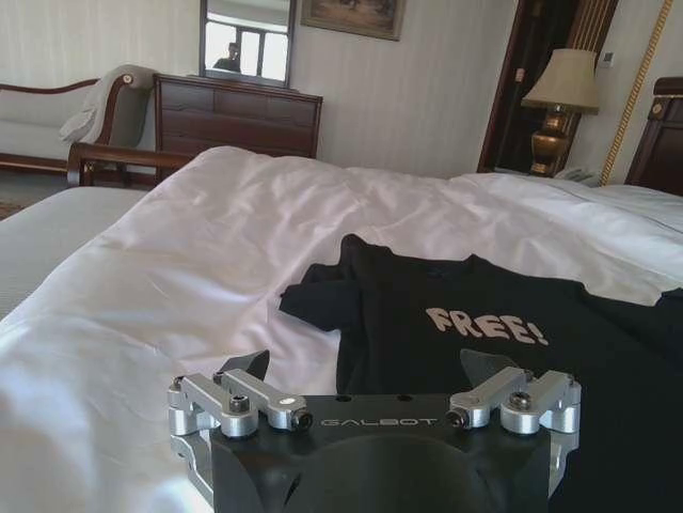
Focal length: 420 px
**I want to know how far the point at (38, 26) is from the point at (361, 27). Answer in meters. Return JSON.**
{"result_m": 2.34}

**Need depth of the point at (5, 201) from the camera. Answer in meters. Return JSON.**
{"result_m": 2.57}

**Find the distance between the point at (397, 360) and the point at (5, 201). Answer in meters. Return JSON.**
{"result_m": 3.06}

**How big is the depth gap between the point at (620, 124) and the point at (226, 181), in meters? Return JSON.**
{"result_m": 1.21}

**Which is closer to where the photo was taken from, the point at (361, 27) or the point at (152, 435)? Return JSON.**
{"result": "point at (152, 435)"}

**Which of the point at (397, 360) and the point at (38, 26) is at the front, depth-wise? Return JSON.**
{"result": "point at (397, 360)"}

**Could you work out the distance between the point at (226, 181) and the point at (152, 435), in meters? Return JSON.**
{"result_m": 0.87}

